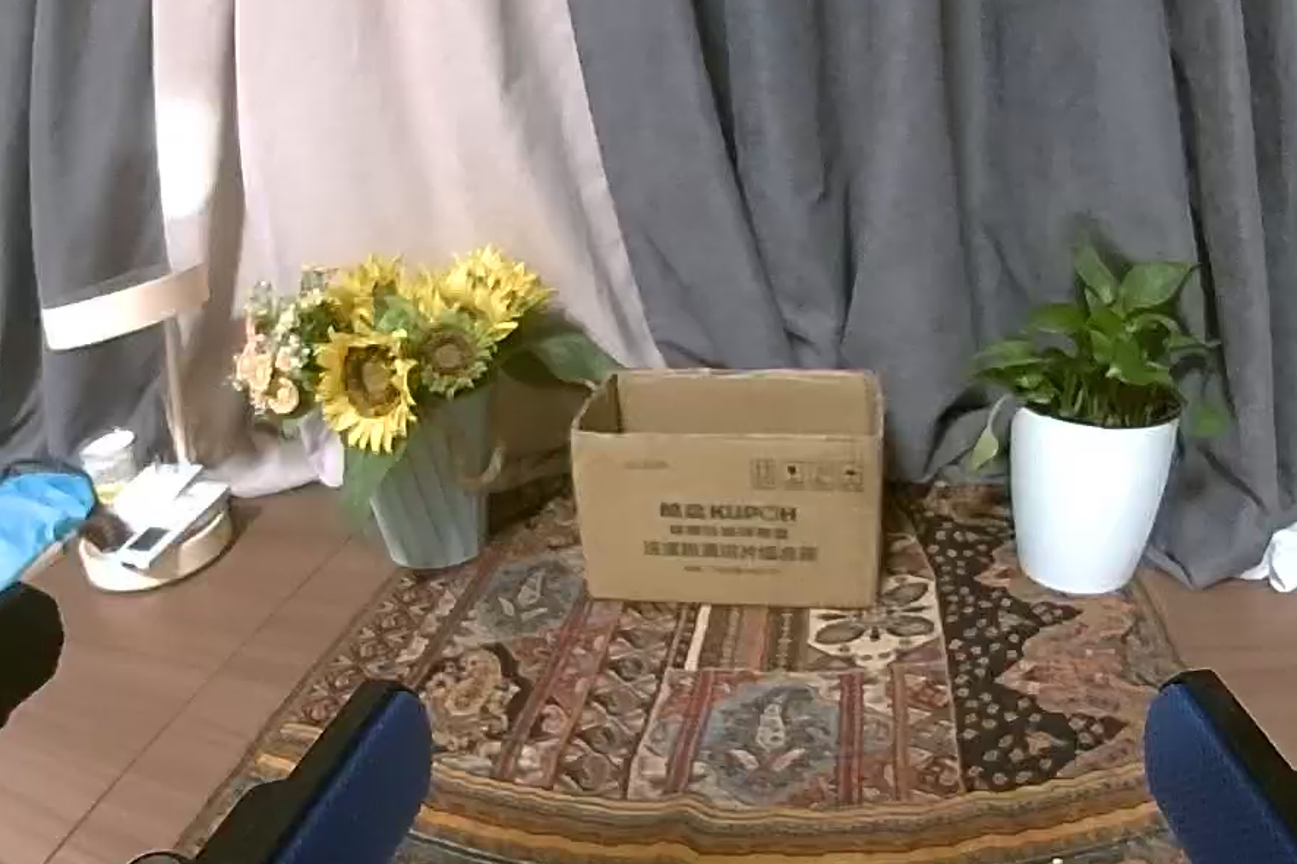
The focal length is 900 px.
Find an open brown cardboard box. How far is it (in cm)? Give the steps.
Position in the image: (731, 489)
Edge pixels: (574, 489), (883, 489)
Apparent span = 883 − 574 = 309 px
Real span ≈ 23.5 cm
Depth = focal length × real span / apparent span = 900 × 23.5 / 309 = 68.4 cm
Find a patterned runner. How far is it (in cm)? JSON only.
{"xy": [772, 826], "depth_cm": 48.6}
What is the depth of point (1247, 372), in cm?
63.7
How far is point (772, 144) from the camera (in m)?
0.752
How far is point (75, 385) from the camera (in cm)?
84.6
